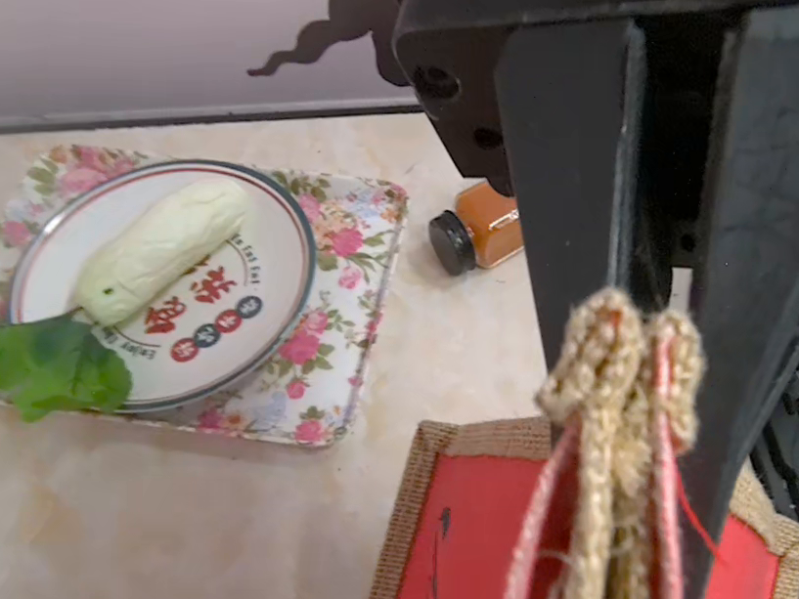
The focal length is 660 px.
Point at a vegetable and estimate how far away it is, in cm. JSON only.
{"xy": [196, 217], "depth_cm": 44.2}
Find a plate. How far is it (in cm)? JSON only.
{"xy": [208, 330], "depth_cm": 44.4}
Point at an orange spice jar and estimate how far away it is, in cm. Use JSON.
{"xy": [476, 236], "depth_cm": 45.7}
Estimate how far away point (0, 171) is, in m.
0.526
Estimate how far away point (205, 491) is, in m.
0.401
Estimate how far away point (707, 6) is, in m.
0.092
